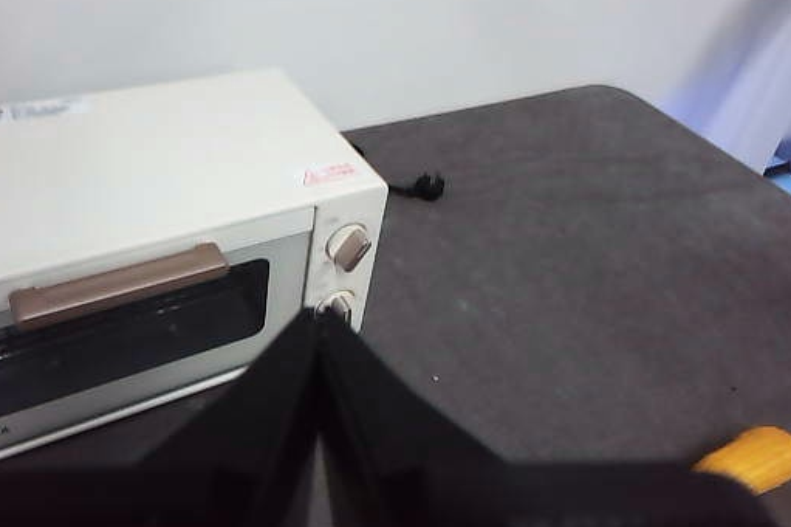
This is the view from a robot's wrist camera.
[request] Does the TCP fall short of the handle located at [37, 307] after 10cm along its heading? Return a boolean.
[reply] True
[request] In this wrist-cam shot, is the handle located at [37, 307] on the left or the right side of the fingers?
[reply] To bring the tool in line with the handle located at [37, 307], nudge it left.
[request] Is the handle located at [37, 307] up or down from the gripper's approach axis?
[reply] In gripper coordinates, pointing straight at the handle located at [37, 307] requires the gripper to move down.
